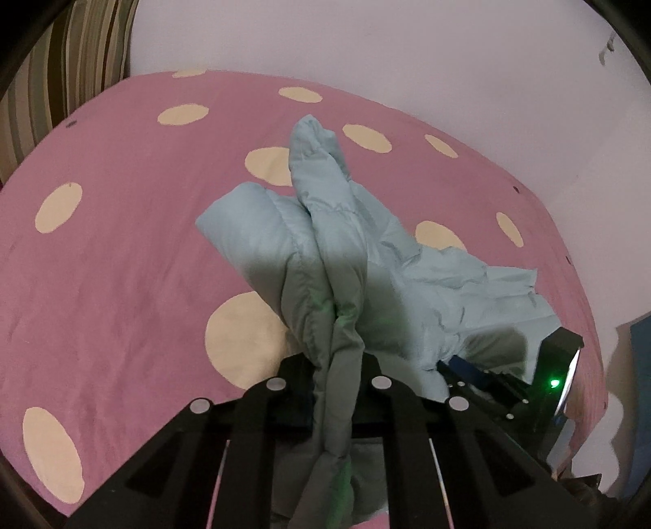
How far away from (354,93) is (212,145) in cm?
51.2

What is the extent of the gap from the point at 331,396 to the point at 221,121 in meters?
0.483

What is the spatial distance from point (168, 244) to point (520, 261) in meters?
0.649

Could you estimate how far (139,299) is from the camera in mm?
192

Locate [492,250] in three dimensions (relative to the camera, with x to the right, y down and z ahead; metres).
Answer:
(0.329, -0.048, 0.415)

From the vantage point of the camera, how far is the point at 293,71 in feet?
1.801

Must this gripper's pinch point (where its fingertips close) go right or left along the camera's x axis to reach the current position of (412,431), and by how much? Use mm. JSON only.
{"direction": "right", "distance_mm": 24}

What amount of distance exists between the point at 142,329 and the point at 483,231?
57.5 cm

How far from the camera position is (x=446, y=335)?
25.2cm

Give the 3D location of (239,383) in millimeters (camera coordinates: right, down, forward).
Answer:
(-76, 93, 188)

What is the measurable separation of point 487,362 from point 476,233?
0.893 feet

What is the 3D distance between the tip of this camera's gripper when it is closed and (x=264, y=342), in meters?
0.105

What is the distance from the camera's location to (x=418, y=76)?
0.525 metres

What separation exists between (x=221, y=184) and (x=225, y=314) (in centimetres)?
18.2

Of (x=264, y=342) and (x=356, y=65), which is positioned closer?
(x=264, y=342)

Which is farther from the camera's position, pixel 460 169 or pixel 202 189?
pixel 460 169

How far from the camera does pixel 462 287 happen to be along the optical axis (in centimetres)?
30.2

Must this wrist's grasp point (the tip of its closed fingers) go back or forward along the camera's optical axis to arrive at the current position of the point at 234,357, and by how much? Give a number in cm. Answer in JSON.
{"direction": "forward", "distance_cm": 6.8}

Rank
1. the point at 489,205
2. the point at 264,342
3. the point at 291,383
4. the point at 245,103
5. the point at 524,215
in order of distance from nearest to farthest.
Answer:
the point at 291,383 < the point at 264,342 < the point at 245,103 < the point at 489,205 < the point at 524,215

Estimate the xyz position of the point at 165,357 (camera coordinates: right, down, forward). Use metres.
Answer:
(-0.143, 0.072, 0.176)

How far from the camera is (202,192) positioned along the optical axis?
279 millimetres

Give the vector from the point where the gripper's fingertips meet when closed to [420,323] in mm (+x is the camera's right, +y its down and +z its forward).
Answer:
(97, 16, 113)

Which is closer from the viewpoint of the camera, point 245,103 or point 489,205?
point 245,103

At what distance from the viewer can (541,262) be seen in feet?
1.603

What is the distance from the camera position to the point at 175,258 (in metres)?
0.226

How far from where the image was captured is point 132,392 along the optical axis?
147mm

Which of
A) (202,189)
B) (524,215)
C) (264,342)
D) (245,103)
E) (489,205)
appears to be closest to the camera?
(264,342)
